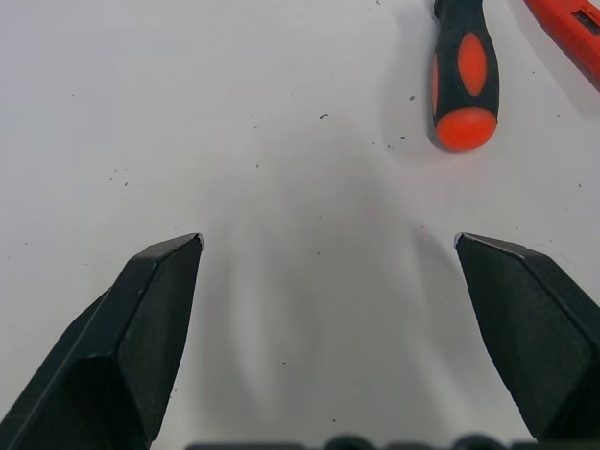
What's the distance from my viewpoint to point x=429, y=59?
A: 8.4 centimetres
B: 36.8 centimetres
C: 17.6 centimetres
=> C
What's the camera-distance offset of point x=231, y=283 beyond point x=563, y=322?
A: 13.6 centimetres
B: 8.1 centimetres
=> B
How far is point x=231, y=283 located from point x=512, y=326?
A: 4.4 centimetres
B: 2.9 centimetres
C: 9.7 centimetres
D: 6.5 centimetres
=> C
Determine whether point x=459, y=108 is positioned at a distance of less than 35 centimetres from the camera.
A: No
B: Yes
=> B
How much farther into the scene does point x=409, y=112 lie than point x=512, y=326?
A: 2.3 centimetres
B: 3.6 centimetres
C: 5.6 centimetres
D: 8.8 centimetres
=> D
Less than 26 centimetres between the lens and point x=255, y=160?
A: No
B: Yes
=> B
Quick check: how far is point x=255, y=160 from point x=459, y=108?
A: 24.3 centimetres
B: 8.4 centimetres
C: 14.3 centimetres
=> B
